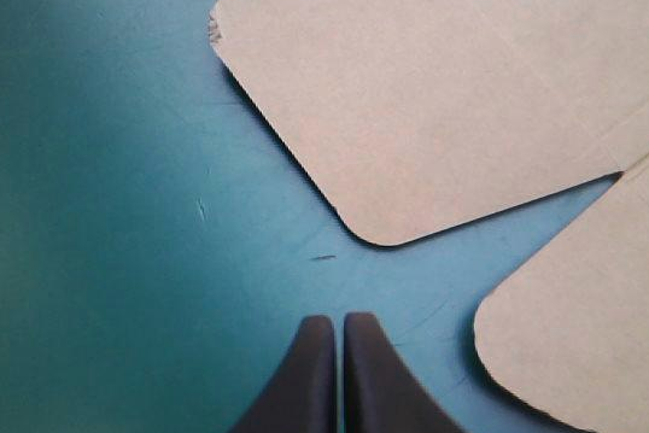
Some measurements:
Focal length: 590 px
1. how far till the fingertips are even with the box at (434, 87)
0.145 m
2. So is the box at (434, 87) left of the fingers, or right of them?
Right
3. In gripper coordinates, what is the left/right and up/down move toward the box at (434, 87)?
Right: 0.042 m, up: 0.029 m
